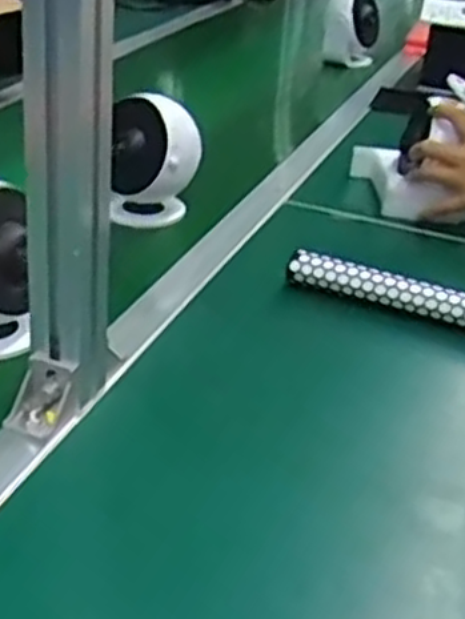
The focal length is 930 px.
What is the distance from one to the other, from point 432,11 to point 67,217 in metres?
0.924

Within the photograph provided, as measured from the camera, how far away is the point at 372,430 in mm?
637

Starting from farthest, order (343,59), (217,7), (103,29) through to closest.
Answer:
1. (217,7)
2. (343,59)
3. (103,29)

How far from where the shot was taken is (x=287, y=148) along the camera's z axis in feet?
7.652

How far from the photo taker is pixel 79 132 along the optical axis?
55.2cm

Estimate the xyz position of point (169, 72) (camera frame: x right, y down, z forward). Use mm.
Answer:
(-187, -705, 2746)

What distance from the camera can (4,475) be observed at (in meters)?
0.611

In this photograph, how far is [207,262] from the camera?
1007mm

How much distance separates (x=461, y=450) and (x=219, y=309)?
0.227 meters

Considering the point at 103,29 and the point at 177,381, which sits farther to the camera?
the point at 177,381

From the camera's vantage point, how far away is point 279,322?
752mm

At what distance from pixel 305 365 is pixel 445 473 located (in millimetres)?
131

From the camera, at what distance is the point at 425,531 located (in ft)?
1.857

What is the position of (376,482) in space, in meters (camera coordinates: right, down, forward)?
(0.092, 0.110, 0.601)

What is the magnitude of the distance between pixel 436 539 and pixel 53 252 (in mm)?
294

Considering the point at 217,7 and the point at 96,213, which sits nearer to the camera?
the point at 96,213

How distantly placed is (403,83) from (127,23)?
2.148 ft

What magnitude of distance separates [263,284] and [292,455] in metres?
0.229

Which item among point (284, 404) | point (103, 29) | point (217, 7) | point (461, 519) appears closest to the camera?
point (103, 29)

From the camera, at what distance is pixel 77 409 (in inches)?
25.24

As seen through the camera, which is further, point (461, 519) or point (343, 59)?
point (343, 59)

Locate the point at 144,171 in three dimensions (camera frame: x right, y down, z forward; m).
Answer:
(-0.086, -0.135, 0.898)

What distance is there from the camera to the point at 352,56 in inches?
58.51
